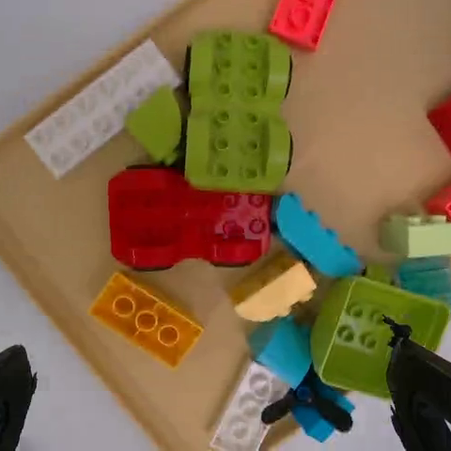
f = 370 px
What's the remaining forward stroke to the green car seen at (x=238, y=108)? (in centimeters) Return JSON.
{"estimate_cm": 14.2}

Up or down, and how much, to bring the fingers in line with the green car seen at (x=238, y=108) in the wrist camera picture? (in centimeters) Return JSON. Positive means up.
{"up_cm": 4.3}

Relative to my fingertips, how far to the side is the pale yellow brick seen at (x=272, y=287)? (in centimeters) Return JSON. Use signs: + is right.
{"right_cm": 3.7}

Would you need to slide right to line up with the red car seen at (x=147, y=217)? Return JSON.
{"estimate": false}

How much do the fingers need to go left or right to get in line with the orange-yellow brick seen at (x=146, y=318)? (in centimeters) Return JSON. Count right as positive.
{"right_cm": -3.8}

In which lateral direction, left or right, does the green car seen at (x=238, y=108) sit relative to the gripper? Return JSON.
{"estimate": "right"}

